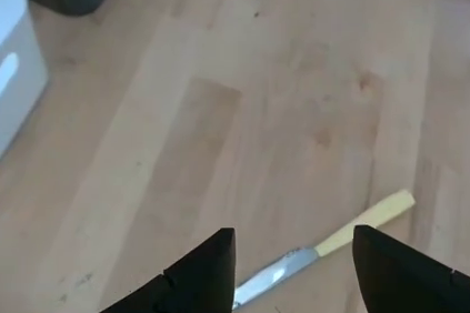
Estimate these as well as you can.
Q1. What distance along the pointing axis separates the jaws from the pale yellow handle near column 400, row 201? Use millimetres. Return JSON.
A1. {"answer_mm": 203}

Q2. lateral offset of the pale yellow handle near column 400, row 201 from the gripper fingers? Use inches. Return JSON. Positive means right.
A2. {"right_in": 4.7}

